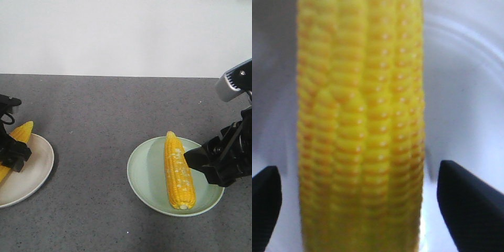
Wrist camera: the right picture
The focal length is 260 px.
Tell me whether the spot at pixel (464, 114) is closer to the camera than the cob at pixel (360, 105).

No.

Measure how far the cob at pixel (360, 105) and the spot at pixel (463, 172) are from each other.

52 mm.

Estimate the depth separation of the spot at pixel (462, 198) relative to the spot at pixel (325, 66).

21 mm.

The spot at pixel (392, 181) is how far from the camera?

83 mm.

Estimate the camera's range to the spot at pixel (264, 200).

94 mm.

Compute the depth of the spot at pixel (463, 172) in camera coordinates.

102 mm.

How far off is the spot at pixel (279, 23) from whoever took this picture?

104 mm.

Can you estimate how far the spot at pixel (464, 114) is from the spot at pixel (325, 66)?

74 mm.

